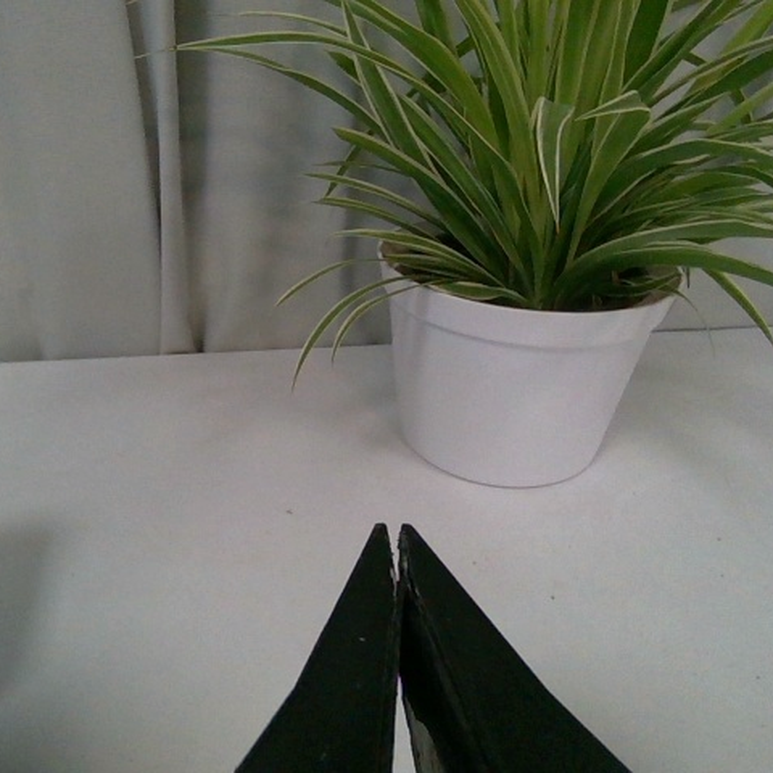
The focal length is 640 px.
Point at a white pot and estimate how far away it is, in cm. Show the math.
Position in the image: (508, 393)
Edges: (396, 384), (622, 392)
Span in the image = sqrt((622 - 396)^2 + (392 - 384)^2) = 226 px
True span: about 13.8 cm
Distance = focal length * true span / span in the image = 640 * 13.8 / 226 = 39.1 cm
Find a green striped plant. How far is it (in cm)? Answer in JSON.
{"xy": [583, 144], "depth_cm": 30.9}
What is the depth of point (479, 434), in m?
0.39
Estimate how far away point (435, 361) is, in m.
0.38
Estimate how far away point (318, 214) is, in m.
0.52
